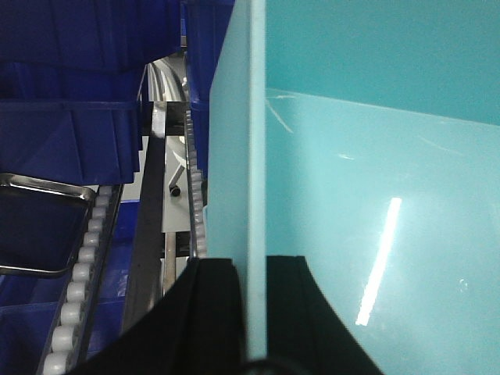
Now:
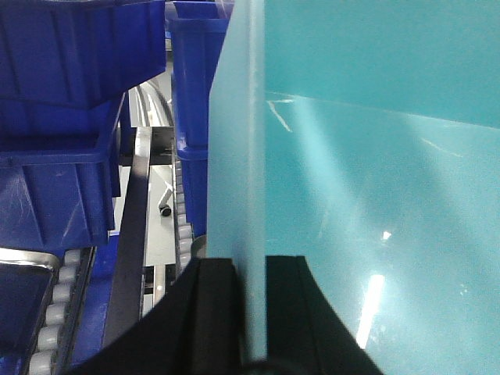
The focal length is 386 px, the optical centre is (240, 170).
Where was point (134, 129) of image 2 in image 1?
[152, 103]
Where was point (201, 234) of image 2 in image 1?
hidden
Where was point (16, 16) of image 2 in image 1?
out of view
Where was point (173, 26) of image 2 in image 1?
out of view
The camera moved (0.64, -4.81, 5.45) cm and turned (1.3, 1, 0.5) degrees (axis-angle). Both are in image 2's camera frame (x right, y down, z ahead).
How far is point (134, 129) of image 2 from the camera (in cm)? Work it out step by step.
Match in image 1: (152, 103)
Lens distortion: small
Without the rotation = (152, 103) rotated by (-1.3, -1, -0.5) degrees = (145, 113)
Shift in y = 113 - 129 = -16 px
Pixels from centre = 113 - 170 = -57 px
Depth = (focal length * move down - pixels from centre * move ahead) / shift = (386 * (-4.81) - (-57) * 5.45) / (-16) = (-1856.66 - (-310.65)) / (-16) = -1546.01 / (-16) = 96.6 cm
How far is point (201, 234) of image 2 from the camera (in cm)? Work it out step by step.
Match in image 1: hidden, so can't triangulate
Depth ~ 64.0 cm
